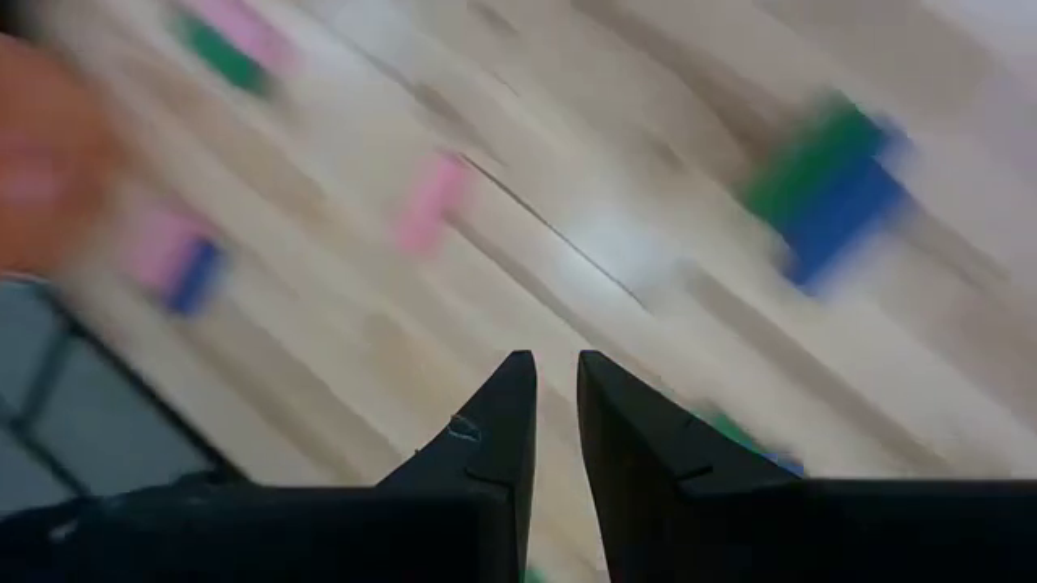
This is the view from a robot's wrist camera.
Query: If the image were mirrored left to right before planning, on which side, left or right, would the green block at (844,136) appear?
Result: Left.
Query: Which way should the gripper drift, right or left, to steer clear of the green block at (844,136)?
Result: Left.
